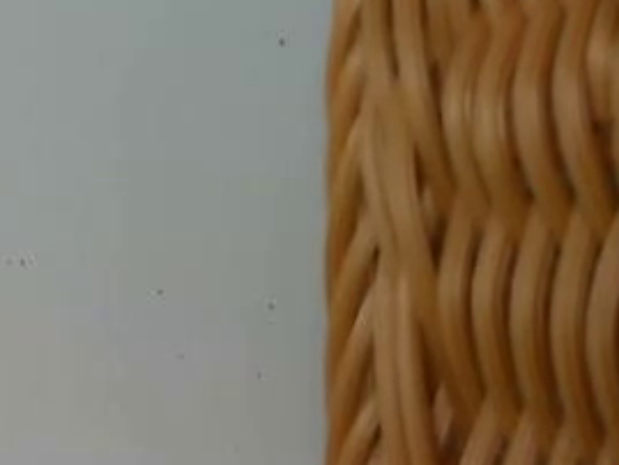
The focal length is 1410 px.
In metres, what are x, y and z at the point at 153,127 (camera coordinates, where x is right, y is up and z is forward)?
(-0.033, 0.022, 0.294)

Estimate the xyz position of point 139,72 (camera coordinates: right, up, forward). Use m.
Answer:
(-0.036, 0.034, 0.294)

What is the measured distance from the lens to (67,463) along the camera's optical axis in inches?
10.85

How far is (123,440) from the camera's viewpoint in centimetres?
28.3

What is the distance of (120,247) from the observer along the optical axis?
287mm

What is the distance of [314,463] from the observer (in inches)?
12.17

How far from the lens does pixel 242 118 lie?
308 mm

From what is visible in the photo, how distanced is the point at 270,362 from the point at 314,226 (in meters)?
0.033

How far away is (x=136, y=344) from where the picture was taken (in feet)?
0.943

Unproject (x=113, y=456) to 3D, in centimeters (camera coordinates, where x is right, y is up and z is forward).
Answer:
(-3.9, -4.5, 28.2)

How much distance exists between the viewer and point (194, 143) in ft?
0.985

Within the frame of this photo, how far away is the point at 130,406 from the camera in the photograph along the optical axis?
285 millimetres

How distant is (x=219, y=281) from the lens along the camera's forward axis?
0.986 feet
